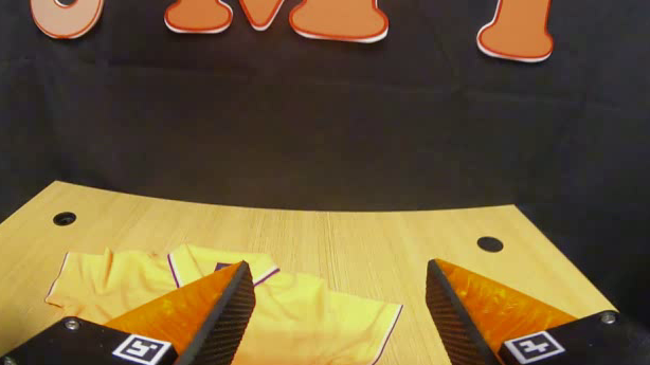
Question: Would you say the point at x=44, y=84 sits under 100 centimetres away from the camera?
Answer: yes

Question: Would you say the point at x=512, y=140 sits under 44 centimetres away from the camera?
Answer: no

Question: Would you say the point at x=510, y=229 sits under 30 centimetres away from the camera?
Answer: no

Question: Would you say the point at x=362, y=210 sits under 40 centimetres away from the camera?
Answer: no

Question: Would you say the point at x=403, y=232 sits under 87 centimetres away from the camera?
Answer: yes

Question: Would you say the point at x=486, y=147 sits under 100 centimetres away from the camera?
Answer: yes

